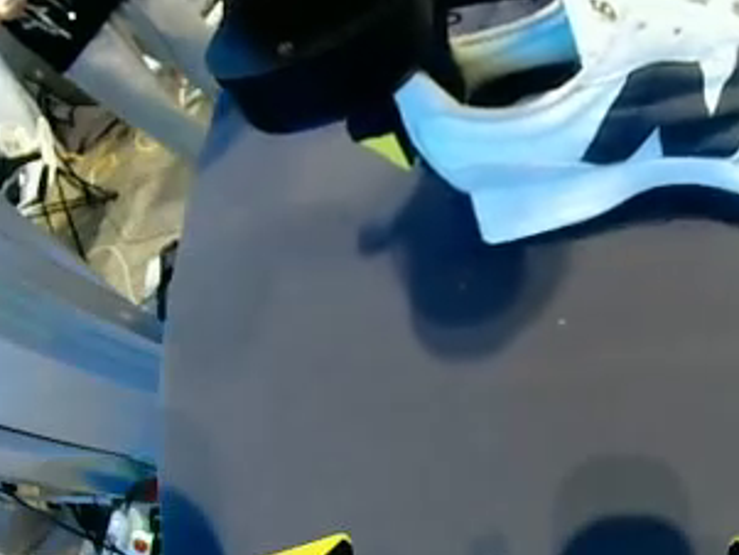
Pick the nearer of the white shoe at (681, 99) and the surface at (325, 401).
The white shoe at (681, 99).

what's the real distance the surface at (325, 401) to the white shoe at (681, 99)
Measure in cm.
~25.7 centimetres.

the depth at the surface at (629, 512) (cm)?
~20.5 centimetres.

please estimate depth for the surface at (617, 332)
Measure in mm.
~244 millimetres.

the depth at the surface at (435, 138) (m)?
~0.237 metres.

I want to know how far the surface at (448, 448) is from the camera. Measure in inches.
~10.3 inches.

